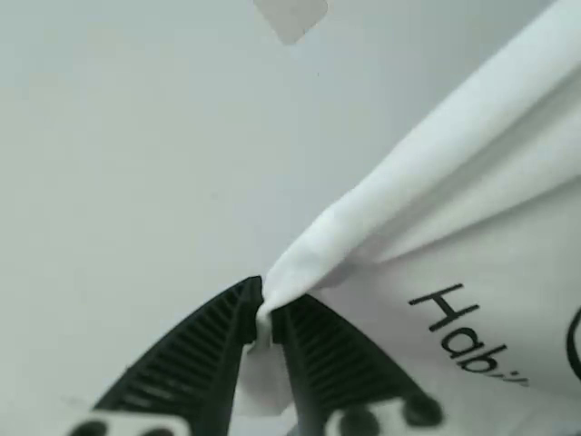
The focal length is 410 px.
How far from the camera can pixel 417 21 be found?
0.379 meters

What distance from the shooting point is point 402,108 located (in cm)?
39.6

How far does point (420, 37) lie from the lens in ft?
1.255

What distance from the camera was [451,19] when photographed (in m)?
0.385

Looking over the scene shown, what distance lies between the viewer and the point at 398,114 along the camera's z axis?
39.7 cm
